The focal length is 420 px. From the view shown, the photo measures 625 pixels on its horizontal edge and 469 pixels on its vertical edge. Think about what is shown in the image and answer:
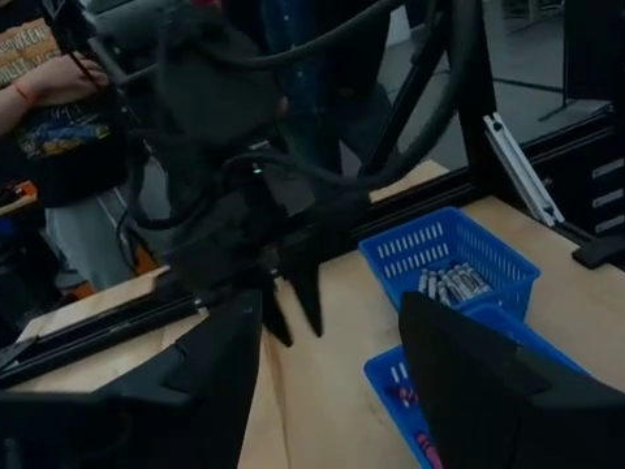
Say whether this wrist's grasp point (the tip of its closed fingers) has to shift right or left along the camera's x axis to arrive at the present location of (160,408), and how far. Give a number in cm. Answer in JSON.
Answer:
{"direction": "left", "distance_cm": 2.2}

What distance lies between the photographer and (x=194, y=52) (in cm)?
22.8

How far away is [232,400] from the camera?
74mm

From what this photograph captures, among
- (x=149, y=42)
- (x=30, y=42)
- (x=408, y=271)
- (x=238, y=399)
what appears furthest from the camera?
(x=30, y=42)

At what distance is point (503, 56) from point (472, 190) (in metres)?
4.20

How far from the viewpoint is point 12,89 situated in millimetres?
1022

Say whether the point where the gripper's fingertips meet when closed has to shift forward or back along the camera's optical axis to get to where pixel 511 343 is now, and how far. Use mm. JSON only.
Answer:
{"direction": "back", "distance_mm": 33}

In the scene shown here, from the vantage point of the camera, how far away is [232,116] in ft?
0.76

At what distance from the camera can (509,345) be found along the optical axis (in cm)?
7.5

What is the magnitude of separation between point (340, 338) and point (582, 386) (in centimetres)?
38.3

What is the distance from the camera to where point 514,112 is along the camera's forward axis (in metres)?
3.05

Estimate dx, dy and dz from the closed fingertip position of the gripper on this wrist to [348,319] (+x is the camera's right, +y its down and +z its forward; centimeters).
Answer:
(3.2, 7.2, 34.7)

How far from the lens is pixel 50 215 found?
129.4 cm

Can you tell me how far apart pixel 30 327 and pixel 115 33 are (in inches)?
23.03

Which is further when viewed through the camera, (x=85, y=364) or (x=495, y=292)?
(x=85, y=364)

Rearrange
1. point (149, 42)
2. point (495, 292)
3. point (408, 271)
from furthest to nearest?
point (408, 271)
point (495, 292)
point (149, 42)

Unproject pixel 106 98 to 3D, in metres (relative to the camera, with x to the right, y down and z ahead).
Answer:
(-0.576, -0.379, 1.153)

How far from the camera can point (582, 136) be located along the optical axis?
595 millimetres

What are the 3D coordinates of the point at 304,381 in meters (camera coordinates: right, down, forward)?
(-0.008, 0.139, 0.400)

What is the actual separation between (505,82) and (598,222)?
11.396 feet

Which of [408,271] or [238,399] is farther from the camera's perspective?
[408,271]

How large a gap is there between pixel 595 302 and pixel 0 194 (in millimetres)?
2957

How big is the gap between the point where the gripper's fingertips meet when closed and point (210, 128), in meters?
0.15

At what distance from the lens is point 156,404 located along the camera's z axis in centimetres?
4.3

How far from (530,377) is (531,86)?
386.4 centimetres

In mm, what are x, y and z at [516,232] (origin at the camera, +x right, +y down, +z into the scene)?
(234, -2, 492)

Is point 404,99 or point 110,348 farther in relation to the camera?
point 110,348
